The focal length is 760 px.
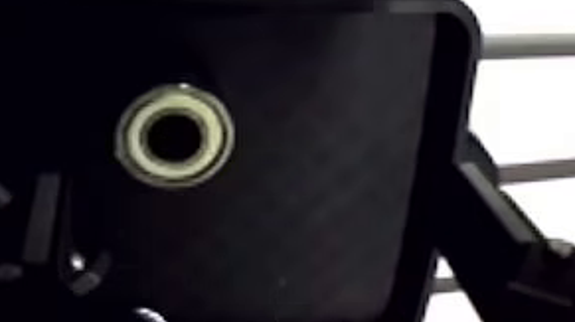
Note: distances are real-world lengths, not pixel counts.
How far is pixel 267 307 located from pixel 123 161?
0.09 metres

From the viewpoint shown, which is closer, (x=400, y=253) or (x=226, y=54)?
(x=226, y=54)

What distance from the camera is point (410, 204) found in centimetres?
26.0

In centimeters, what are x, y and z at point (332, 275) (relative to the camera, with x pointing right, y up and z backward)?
(1.7, -4.1, -27.0)

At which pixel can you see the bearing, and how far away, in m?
(180, 137), 0.222 m

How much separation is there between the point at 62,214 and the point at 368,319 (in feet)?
0.56

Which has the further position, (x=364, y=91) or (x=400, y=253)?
(x=400, y=253)

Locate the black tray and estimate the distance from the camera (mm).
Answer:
(338, 58), 224 mm

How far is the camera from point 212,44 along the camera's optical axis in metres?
0.21

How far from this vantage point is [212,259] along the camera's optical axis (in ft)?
0.84

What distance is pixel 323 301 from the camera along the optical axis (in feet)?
0.91

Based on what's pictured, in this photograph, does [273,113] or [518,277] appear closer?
[518,277]

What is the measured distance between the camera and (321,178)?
0.25 m

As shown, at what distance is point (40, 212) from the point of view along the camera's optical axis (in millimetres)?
140

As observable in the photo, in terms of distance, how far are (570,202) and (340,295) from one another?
97 mm

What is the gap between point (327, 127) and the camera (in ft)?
0.77

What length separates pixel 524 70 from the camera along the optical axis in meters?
0.25

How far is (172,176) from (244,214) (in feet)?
0.12

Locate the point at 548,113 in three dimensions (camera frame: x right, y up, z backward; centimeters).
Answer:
(9.3, 1.5, -25.8)
